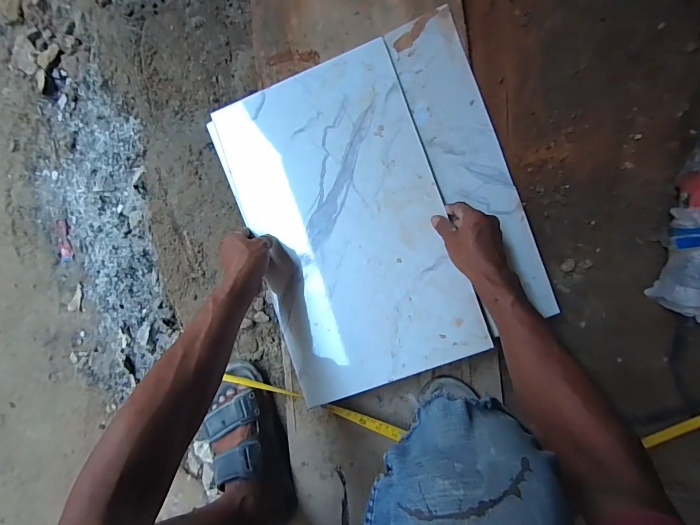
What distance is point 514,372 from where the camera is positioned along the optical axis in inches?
15.26

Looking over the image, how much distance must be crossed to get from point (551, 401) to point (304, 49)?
2.005ft

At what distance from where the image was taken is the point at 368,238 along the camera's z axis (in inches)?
20.90

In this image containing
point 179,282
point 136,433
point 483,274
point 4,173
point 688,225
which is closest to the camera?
point 136,433

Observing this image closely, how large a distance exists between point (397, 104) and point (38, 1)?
32.92 inches

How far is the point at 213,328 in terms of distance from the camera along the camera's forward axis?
0.38m

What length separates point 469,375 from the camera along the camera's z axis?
1.847ft

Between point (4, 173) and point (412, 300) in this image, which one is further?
point (4, 173)

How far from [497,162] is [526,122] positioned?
83 mm

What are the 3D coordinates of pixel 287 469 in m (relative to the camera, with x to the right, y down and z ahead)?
(-0.100, 0.333, 0.568)

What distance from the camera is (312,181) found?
0.55 metres

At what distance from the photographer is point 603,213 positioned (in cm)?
54.3

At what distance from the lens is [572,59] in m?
0.54

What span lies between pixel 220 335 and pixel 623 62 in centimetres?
68.4

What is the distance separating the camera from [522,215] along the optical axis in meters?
0.52

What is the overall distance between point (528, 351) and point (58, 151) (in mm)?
953

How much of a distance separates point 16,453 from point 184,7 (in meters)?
1.02

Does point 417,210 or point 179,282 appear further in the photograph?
point 179,282

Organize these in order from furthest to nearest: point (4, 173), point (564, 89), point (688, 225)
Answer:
1. point (4, 173)
2. point (564, 89)
3. point (688, 225)

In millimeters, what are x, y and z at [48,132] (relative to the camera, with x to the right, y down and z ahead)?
(-643, -278, 754)

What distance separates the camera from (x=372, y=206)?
0.53 meters

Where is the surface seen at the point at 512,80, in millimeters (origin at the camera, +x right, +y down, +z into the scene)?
(251, -282, 548)

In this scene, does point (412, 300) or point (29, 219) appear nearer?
point (412, 300)
